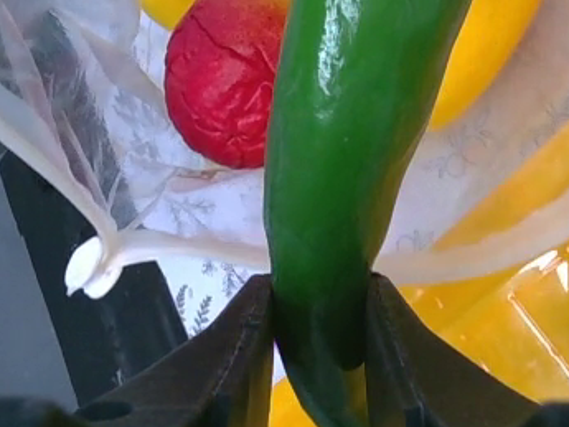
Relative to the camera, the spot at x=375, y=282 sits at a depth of 5 inches.
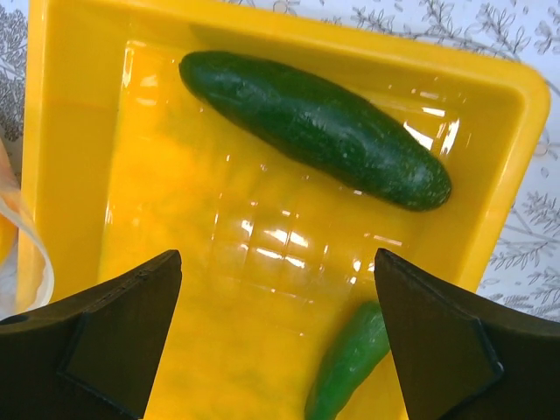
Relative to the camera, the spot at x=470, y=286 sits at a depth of 6 inches.
